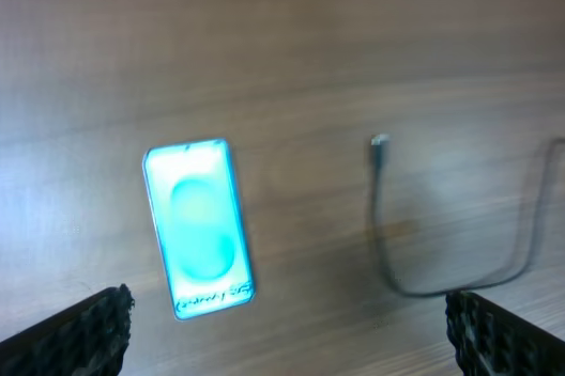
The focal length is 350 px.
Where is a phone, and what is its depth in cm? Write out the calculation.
Position in the image: (191, 179)
Edges: (183, 144), (217, 310)
Span in pixels = sqrt((217 - 183)^2 + (310 - 144)^2) = 169 px
Actual span ≈ 15.0 cm
Depth = focal length * actual span / span in pixels = 350 * 15.0 / 169 = 31.1 cm
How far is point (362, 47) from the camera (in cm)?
35.3
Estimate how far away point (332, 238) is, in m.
0.342
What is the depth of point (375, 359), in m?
0.352
